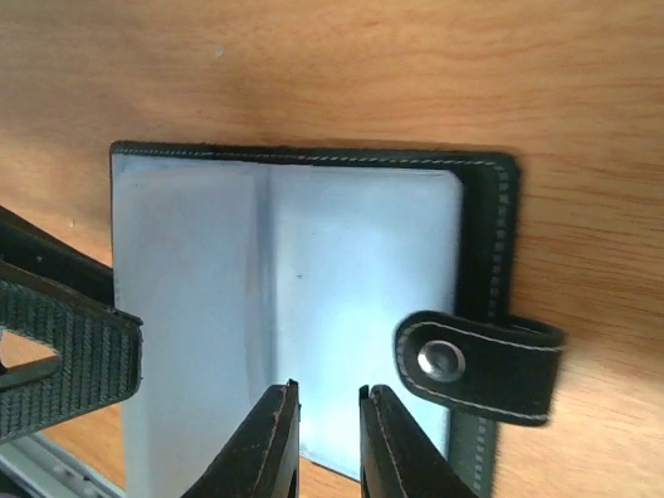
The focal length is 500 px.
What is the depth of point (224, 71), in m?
0.165
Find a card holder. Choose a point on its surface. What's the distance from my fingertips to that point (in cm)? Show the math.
Where the fingertips would meet: pixel (329, 411), depth ≈ 9.5 cm
Card holder: pixel (308, 265), depth ≈ 14.9 cm
Ahead = object depth - fingertip depth = 14.9 - 9.5 = 5.4 cm
Right of the fingertips ≈ -0.6 cm
Down from the fingertips ≈ -2.5 cm
Total distance = sqrt(ahead^2 + right^2 + down^2) = sqrt(5.4^2 + (-0.6)^2 + (-2.5)^2) = 6.0 cm
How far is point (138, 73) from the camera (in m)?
0.187
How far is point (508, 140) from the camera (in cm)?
12.2
